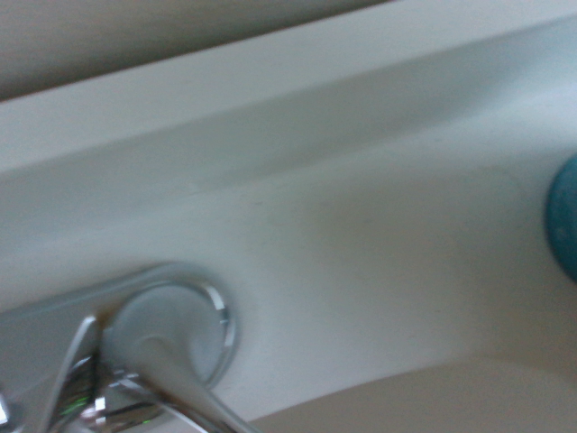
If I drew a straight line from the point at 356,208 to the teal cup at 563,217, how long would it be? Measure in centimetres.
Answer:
8.5 cm.
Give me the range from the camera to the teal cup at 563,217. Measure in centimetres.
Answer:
22.7 cm.
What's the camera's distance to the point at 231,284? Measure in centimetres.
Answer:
21.1 cm.
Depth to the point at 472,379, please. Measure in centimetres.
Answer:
21.5 cm.
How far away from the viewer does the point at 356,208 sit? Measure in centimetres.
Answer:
22.2 cm.
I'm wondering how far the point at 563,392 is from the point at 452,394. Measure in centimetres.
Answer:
4.5 cm.
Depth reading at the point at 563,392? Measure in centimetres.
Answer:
21.8 cm.
